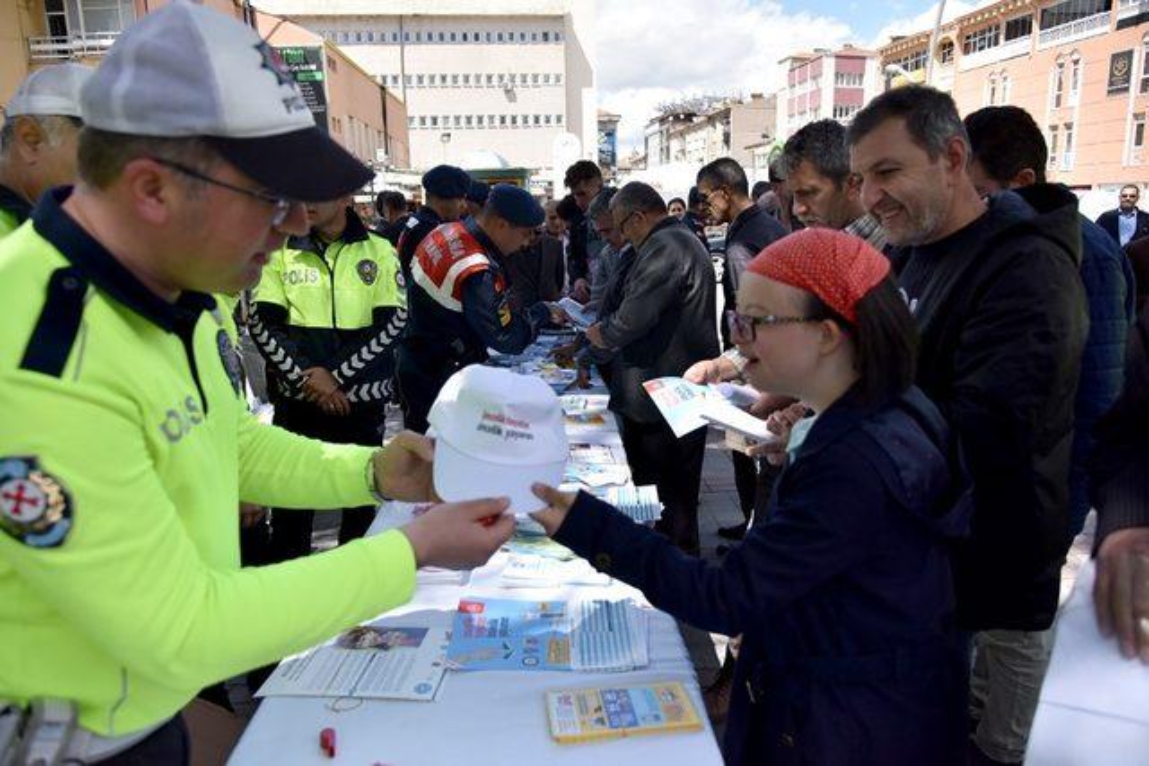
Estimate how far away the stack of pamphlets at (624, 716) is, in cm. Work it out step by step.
Opposite edges: (546, 717), (695, 702)
Actual span ≈ 26.5 cm
Span in pixels = √((695 − 546)² + (717 − 702)²) = 150 px
Focal length ≈ 780 px
Distance from the camera = focal length × actual span / span in pixels = 780 × 26.5 / 150 = 137.8 cm
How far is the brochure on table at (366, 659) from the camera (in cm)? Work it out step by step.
Opposite edges: (274, 671), (444, 674)
Actual span ≈ 33.5 cm
Span in pixels = √((444 − 274)² + (674 − 671)²) = 170 px
Distance from the camera = focal length × actual span / span in pixels = 780 × 33.5 / 170 = 153.7 cm
